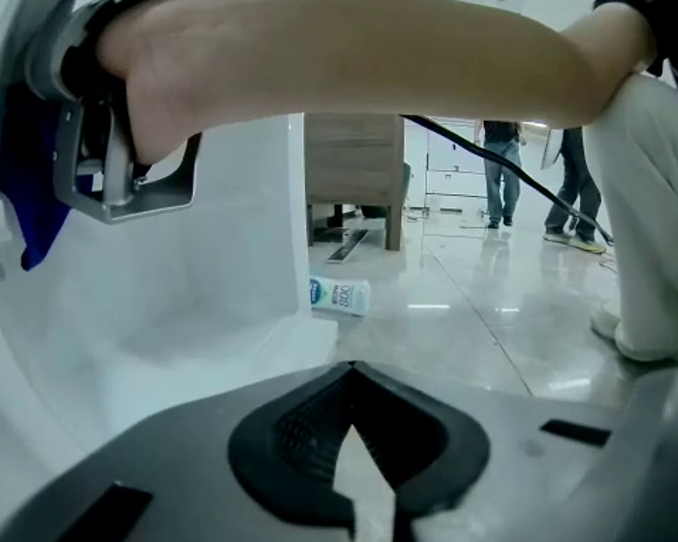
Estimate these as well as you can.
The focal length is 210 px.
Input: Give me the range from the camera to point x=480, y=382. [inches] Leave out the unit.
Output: 8.8
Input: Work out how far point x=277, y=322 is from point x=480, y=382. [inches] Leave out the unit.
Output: 10.5
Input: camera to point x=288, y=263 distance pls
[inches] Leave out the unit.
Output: 9.6
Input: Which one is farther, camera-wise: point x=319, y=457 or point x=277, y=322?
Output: point x=277, y=322
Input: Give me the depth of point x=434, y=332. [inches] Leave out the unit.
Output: 13.2
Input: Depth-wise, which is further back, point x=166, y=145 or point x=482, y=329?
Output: point x=482, y=329
